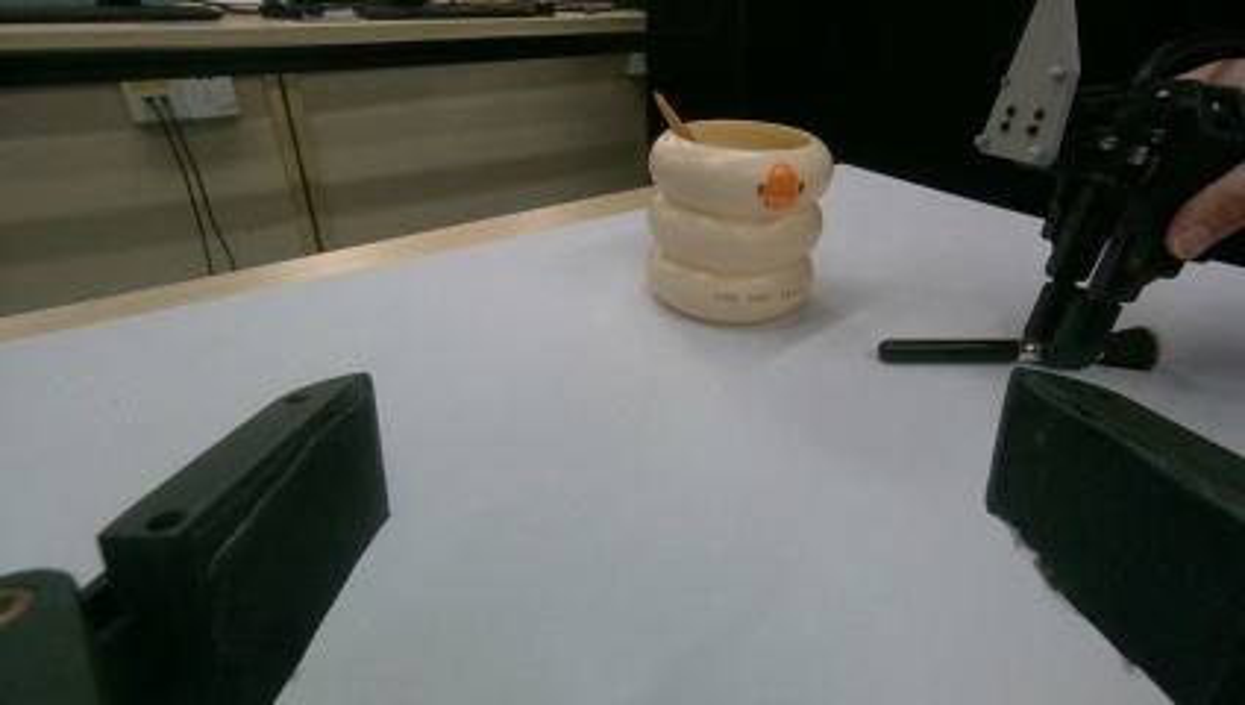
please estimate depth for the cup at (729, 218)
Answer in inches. Roughly 13.4 in
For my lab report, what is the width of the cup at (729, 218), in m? Roughly 0.096 m
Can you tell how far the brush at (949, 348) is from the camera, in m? Roughly 0.342 m
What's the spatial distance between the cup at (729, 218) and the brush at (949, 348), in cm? Roughly 13.8 cm
